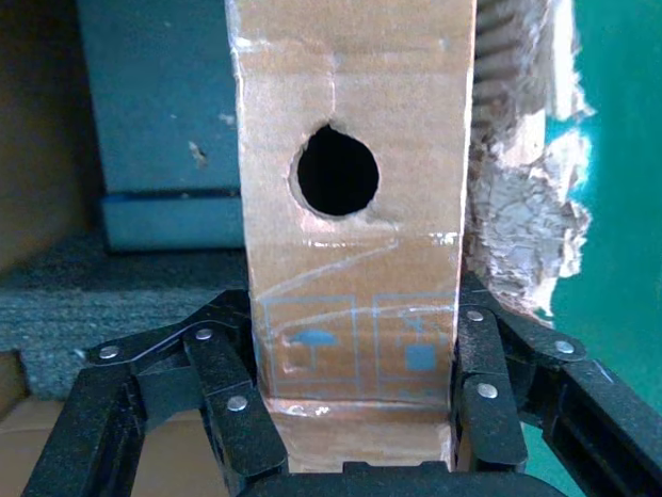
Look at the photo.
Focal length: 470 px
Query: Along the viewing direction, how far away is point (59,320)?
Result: 11.4 in
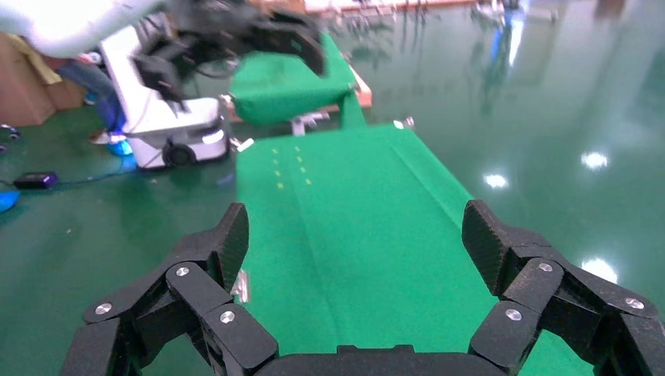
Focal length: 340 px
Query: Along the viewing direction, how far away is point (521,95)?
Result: 94.7 in
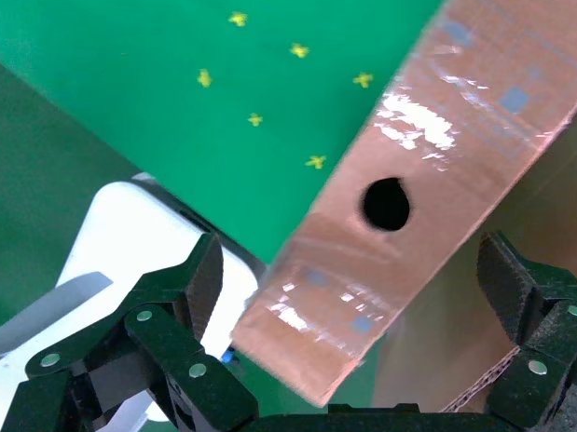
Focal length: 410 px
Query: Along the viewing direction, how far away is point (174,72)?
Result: 15.6 in
